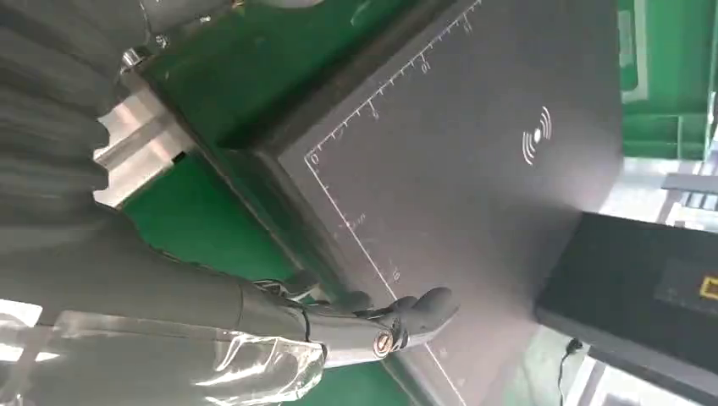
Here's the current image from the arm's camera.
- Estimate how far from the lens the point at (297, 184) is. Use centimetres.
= 17.7
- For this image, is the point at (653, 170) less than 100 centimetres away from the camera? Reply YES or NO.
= YES
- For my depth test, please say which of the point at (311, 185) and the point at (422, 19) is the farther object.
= point at (422, 19)
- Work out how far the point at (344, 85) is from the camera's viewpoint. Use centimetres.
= 18.9
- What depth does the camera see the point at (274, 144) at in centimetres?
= 17.1
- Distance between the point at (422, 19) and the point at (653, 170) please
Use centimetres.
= 63.8
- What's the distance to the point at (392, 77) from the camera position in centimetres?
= 20.1
